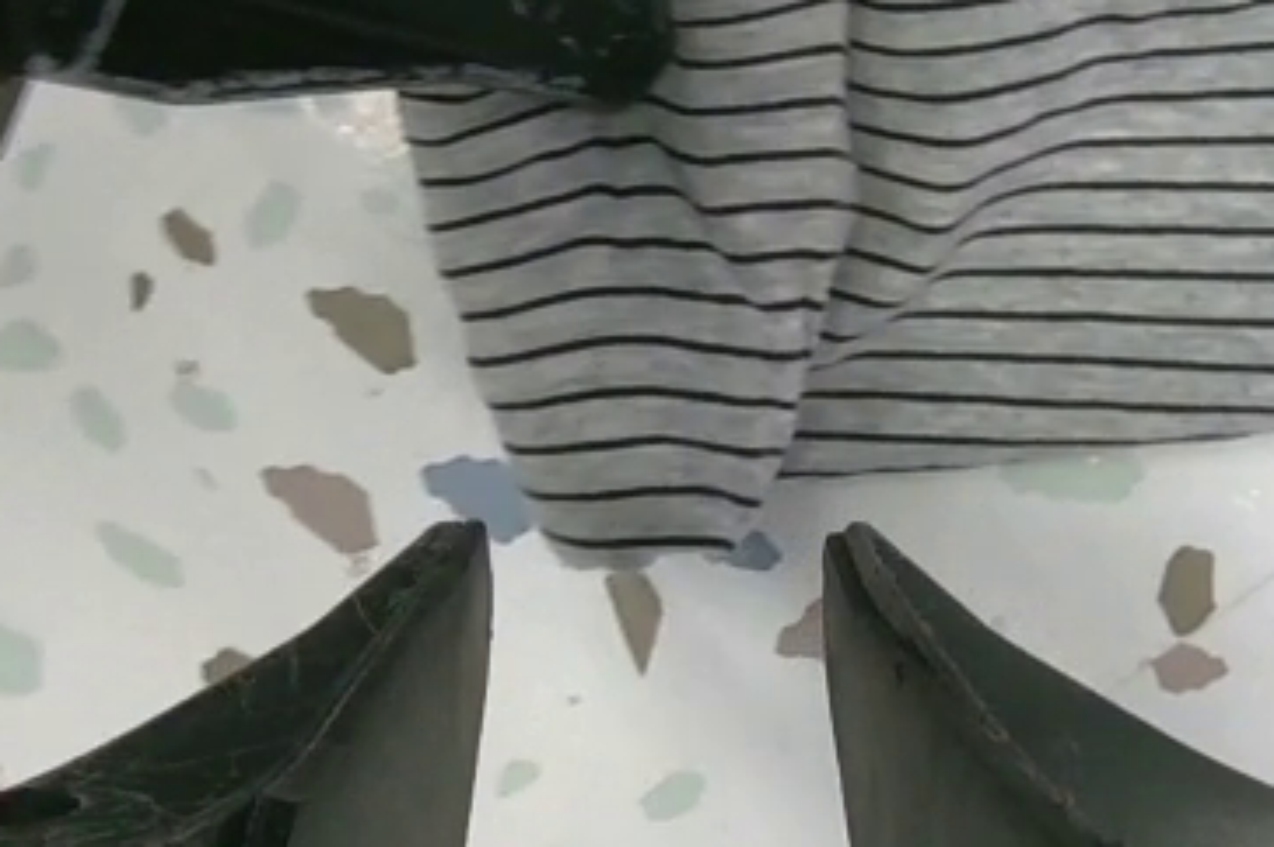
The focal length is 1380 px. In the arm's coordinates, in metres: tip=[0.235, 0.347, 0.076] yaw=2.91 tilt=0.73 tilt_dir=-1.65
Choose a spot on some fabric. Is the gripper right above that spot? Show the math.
Fabric: at (1244, 57)
Spot straight below the gripper: (683, 482)
Offset right in the image ≈ 0.072 m
Offset up in the image ≈ 0.056 m
Image right, in the arm's axes = (cos(yaw), sin(yaw)) = (cos(2.91), sin(2.91)) = (-0.973, 0.230)
Image up, in the arm's axes = (-sin(yaw), cos(yaw)) = (-0.230, -0.973)
Move = offset right × image right + offset up × image up = 0.072 × (-0.973, 0.230) + 0.056 × (-0.230, -0.973) = (-0.083, -0.038) m
Target = tip + move = (0.235, 0.347) + (-0.083, -0.038) = (0.152, 0.309) m
Length of the move = √((-0.083)² + (-0.038)²) = 0.091 m
Lined up (within 0.02 m)? 0.091 ≥ 0.02, so no
